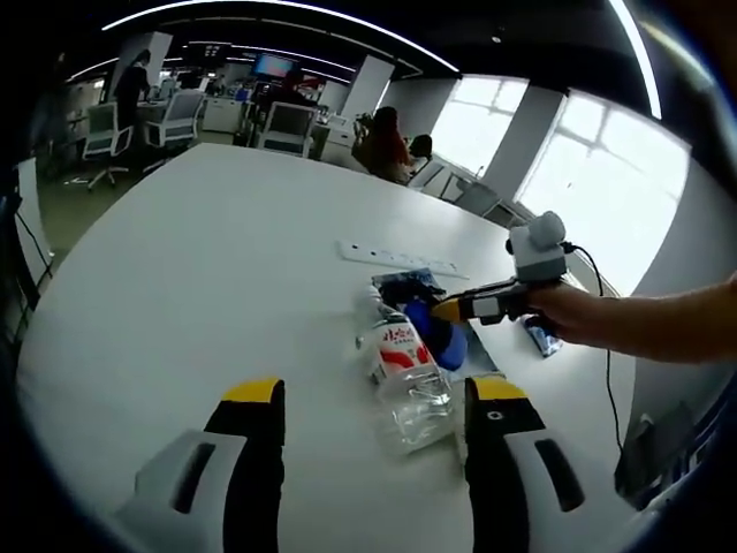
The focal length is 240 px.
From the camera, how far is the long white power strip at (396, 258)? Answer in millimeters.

It's about 440 mm away.

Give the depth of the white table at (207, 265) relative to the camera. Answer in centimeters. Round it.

25 cm.

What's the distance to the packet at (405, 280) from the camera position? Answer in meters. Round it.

I'd say 0.35 m.

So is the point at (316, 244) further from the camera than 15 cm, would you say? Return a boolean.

True

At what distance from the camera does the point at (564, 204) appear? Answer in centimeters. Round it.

Maybe 193 cm.

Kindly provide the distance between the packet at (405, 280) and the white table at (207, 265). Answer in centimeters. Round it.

27 cm

